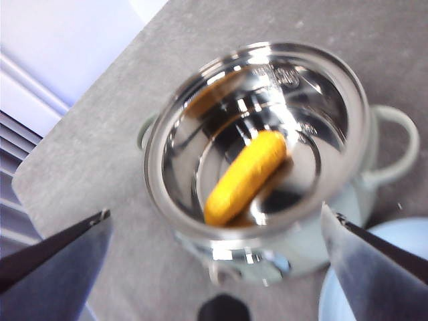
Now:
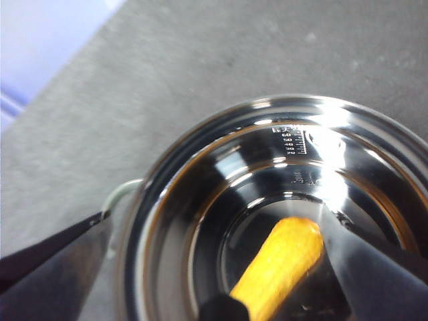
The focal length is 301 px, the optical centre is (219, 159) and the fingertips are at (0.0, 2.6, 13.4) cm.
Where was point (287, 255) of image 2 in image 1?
[258, 150]
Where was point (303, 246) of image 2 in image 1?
[269, 144]
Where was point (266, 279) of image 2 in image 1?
[243, 165]
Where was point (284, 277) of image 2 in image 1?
[255, 163]
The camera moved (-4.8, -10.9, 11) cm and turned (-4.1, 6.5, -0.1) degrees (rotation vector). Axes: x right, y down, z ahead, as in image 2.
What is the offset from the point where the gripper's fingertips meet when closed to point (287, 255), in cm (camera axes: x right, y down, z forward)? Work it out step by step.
Same point in image 1: (258, 150)
Lens distortion: small
Without the rotation = (258, 150) rotated by (4.1, -6.5, 0.1) degrees = (224, 129)
Disparity in y = 129 - 255 = -126 px
Pixels from centre = 129 - 159 = -30 px
Depth = (focal length * move down - pixels from centre * move ahead) / disparity = (301 * (-10.9) - (-30) * 11) / (-126) = (-3280.9 - (-330)) / (-126) = -2950.9 / (-126) = 23.4 cm
Right of the camera = (x - centre x) * depth / focal length = (287 - 219) * 23.4 / 301 = 5.3 cm
Down from the camera = (y - centre y) * depth / focal length = (255 - 159) * 23.4 / 301 = 7.5 cm
Offset = (right, down, depth) - fingertips = (5.3, 7.5, 23.4) - (0.0, 2.6, 13.4) = (5.3, 4.9, 10.0) cm
Between the fingers? no
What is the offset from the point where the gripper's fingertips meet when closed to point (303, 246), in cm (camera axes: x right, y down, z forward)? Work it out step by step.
Same point in image 1: (269, 144)
Lens distortion: small
Without the rotation = (269, 144) rotated by (4.1, -6.5, 0.1) degrees = (235, 123)
Disparity in y = 123 - 246 = -123 px
Pixels from centre = 123 - 159 = -36 px
Depth = (focal length * move down - pixels from centre * move ahead) / disparity = (301 * (-10.9) - (-36) * 11) / (-123) = (-3280.9 - (-396)) / (-123) = -2884.9 / (-123) = 23.5 cm
Right of the camera = (x - centre x) * depth / focal length = (303 - 219) * 23.5 / 301 = 6.6 cm
Down from the camera = (y - centre y) * depth / focal length = (246 - 159) * 23.5 / 301 = 6.8 cm
Offset = (right, down, depth) - fingertips = (6.6, 6.8, 23.5) - (0.0, 2.6, 13.4) = (6.6, 4.2, 10.1) cm
Between the fingers? no
